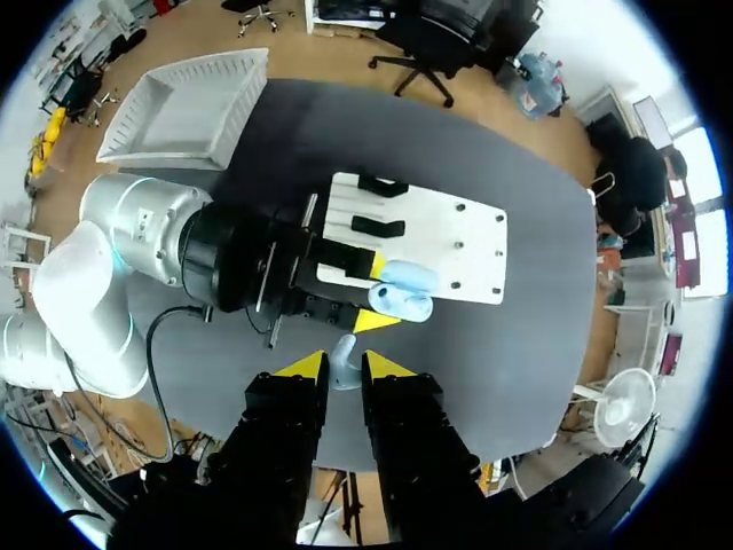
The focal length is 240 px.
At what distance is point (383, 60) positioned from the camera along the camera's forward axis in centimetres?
115.6

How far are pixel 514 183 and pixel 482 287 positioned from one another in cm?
22.0

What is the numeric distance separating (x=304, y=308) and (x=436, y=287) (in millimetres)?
105

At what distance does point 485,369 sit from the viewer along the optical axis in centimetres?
34.0

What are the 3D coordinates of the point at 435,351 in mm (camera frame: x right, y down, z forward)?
(125, 127, 335)

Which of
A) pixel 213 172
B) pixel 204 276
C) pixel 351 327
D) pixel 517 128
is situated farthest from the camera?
pixel 517 128

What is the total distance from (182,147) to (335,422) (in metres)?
0.547

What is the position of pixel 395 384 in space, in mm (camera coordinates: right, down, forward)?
(16, 44, 83)

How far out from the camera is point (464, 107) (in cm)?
120.3

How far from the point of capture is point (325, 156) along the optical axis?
1.133ft

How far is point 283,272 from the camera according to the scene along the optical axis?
0.182 m

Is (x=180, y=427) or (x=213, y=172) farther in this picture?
(x=180, y=427)

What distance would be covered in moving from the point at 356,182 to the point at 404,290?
0.698ft

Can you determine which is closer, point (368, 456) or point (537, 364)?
point (368, 456)

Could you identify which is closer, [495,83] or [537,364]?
[537,364]

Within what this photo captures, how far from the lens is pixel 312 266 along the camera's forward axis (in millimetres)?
330

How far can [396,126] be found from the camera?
0.359m

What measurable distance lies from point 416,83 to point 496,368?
1600 millimetres

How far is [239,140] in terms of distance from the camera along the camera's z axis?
338 mm

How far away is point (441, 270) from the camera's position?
338 millimetres

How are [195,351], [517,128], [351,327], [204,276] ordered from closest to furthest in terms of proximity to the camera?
[204,276] → [351,327] → [195,351] → [517,128]

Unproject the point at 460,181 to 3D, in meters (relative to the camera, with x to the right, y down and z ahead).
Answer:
(0.180, -0.143, 0.358)

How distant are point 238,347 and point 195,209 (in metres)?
0.226
